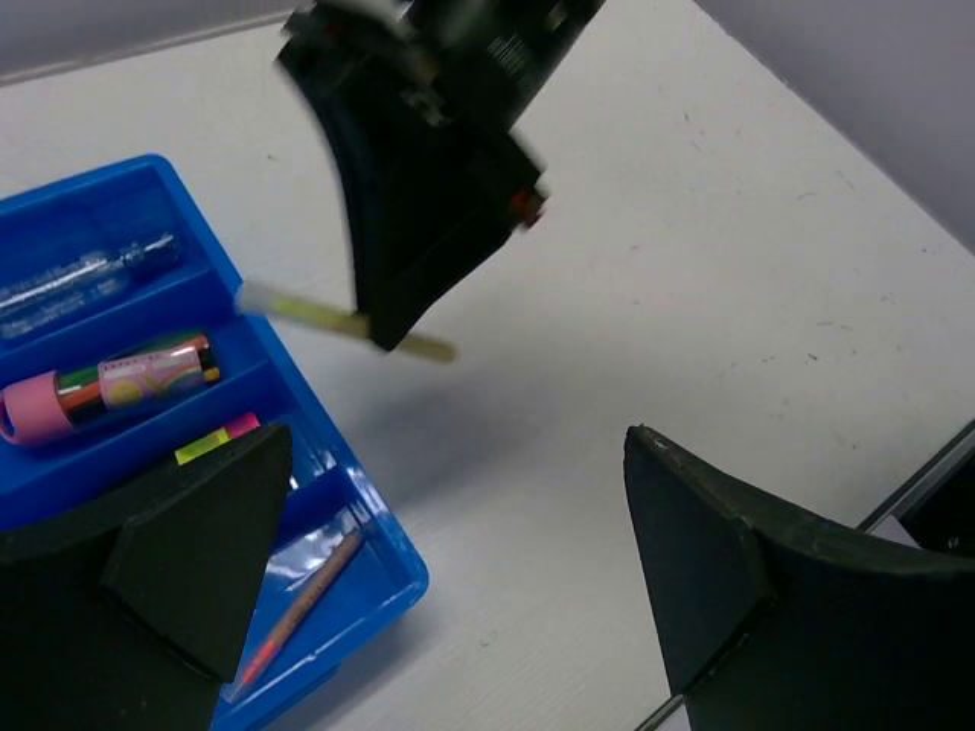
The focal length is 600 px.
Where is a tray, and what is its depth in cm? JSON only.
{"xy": [116, 204], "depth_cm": 41.7}
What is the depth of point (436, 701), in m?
0.363
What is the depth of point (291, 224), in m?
0.501
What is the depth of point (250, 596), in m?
0.124
